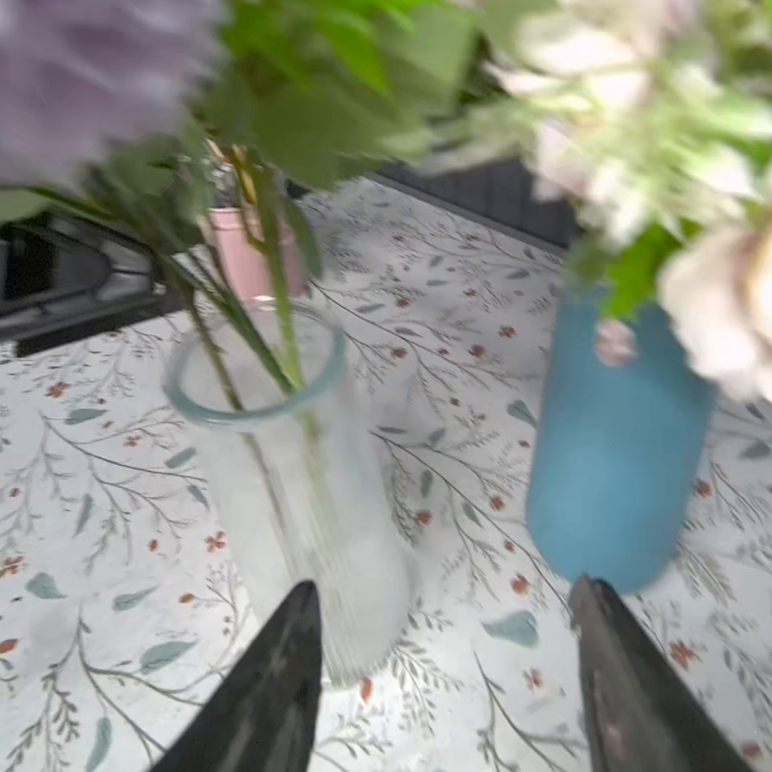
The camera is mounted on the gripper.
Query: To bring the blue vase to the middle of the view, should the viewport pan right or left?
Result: right
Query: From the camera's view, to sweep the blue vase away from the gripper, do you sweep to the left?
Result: no
